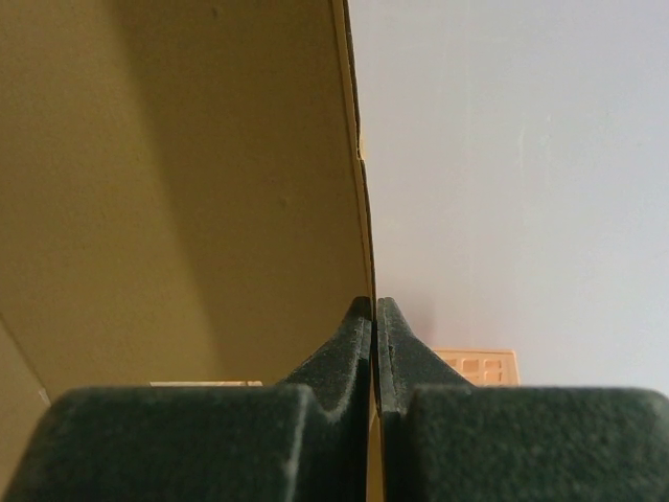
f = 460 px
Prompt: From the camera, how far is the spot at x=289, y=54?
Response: 15.7 centimetres

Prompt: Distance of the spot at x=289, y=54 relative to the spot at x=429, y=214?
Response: 32.2 centimetres

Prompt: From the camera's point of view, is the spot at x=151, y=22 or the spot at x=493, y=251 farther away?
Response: the spot at x=493, y=251

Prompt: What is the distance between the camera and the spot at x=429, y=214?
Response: 45.7 centimetres

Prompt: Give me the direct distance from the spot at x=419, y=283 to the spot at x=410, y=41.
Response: 24.1 centimetres

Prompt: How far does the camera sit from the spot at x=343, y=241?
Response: 18.0 centimetres

